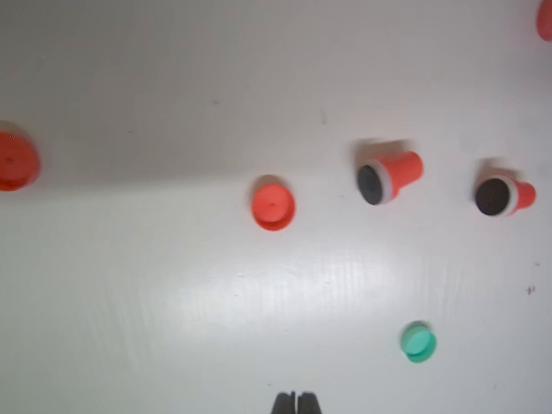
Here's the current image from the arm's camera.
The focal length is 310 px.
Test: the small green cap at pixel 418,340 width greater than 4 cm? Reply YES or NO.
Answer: NO
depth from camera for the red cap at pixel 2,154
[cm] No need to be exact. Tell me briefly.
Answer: Somewhere near 15 cm.
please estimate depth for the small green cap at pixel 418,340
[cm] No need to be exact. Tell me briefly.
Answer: 23 cm.
